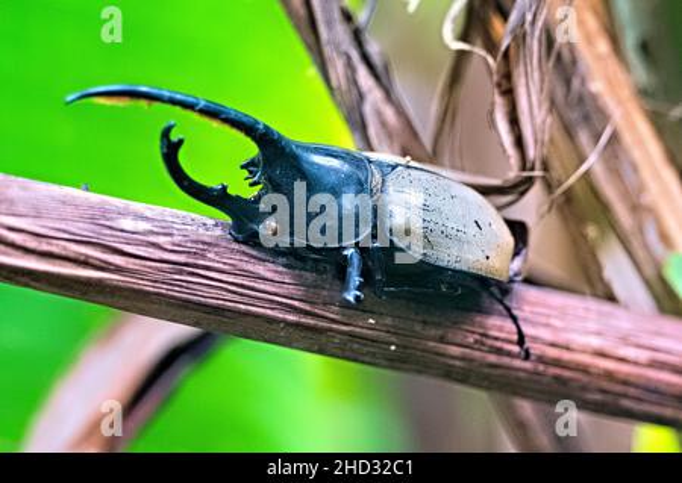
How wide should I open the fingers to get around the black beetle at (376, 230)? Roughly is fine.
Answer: The black beetle at (376, 230) has a width of 37 millimeters.
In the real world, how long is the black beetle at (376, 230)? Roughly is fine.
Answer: At full length, the black beetle at (376, 230) measures close to 125 millimeters.
